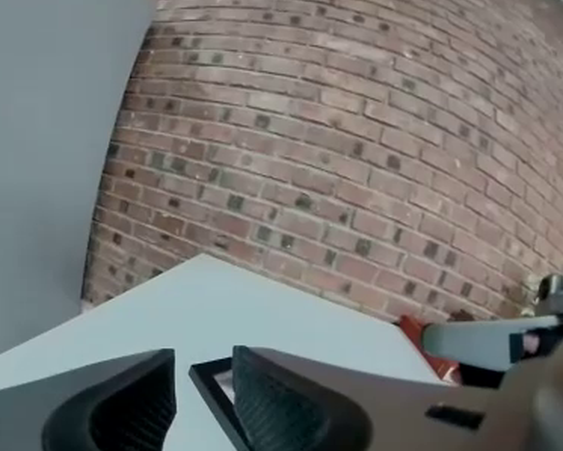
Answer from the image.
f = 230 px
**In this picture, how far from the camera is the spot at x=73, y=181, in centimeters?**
43.5 centimeters

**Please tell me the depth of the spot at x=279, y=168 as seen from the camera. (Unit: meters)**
0.610 meters

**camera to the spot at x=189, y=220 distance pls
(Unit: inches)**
24.2 inches

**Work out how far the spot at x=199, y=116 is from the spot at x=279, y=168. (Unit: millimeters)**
275 millimeters

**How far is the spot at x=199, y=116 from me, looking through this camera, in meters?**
0.600 meters

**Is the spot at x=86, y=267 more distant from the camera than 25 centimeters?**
yes

